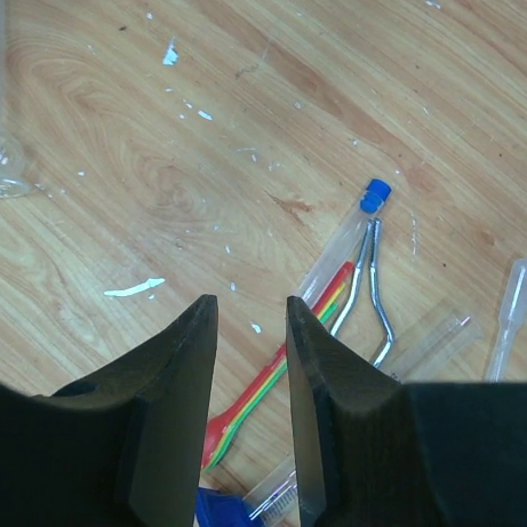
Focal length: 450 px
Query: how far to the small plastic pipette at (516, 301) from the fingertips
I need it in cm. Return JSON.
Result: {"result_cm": 17.1}
